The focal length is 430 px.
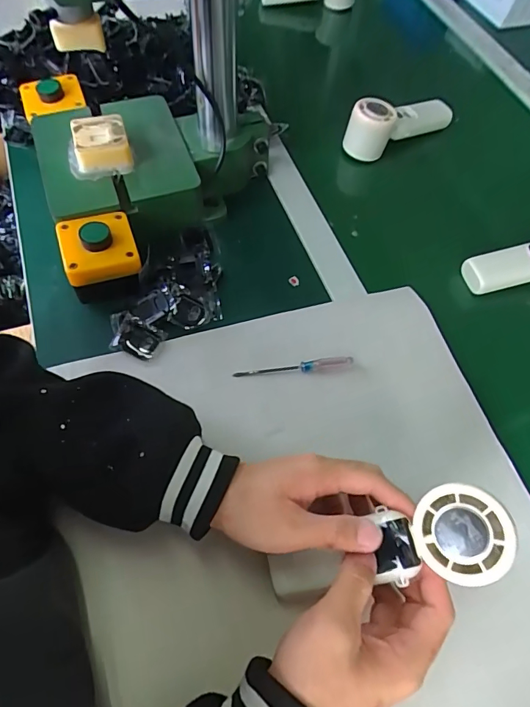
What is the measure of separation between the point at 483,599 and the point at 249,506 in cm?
20.0

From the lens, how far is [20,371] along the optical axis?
0.311 meters

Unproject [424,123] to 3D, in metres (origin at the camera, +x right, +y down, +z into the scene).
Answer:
(0.215, -0.310, 0.584)

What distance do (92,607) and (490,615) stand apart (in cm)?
28.9

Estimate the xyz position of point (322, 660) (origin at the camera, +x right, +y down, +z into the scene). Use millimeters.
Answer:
(30, 163, 231)

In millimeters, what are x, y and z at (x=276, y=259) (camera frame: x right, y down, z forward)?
(13, -105, 486)

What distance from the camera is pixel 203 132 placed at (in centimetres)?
48.7

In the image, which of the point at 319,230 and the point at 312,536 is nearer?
the point at 312,536

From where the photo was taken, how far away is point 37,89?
498 mm

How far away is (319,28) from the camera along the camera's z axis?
79.2cm

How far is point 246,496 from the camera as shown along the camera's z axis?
11.49 inches

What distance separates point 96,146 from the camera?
43.8 centimetres

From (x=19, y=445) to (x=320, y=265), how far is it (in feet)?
1.112

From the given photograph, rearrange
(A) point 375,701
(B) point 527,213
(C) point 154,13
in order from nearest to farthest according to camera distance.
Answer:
(A) point 375,701, (C) point 154,13, (B) point 527,213

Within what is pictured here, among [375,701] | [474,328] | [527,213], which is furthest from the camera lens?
[527,213]

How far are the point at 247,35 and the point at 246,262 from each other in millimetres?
500

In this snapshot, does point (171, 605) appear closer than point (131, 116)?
Yes

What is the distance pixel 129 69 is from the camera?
2.068ft

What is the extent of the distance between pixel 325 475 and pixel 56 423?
186mm

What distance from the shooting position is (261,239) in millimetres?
496

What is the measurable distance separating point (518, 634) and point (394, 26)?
1.137 meters

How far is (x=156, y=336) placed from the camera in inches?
16.77

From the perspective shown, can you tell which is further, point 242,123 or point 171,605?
point 242,123
